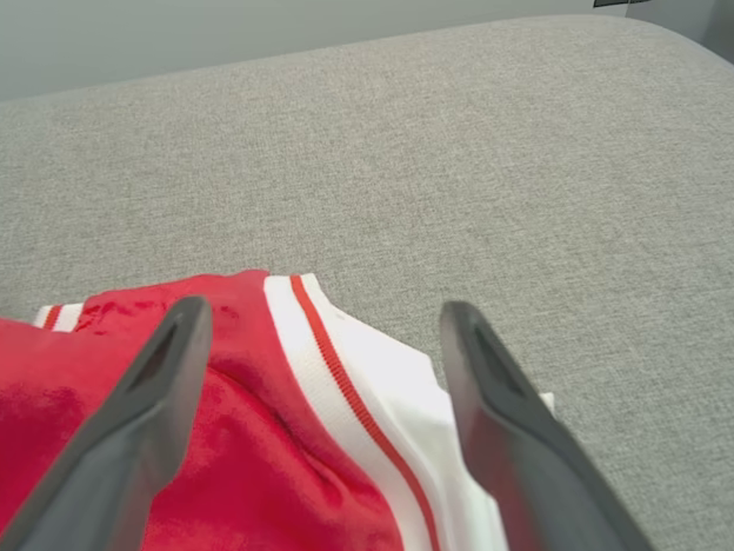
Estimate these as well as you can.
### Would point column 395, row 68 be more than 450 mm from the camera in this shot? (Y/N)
N.

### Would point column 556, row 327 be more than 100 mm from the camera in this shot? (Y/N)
Y.

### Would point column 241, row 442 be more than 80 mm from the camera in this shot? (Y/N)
Y.

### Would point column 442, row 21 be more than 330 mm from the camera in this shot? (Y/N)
Y.

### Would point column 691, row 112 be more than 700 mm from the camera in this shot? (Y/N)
N.

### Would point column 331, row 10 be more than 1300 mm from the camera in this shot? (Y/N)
N.

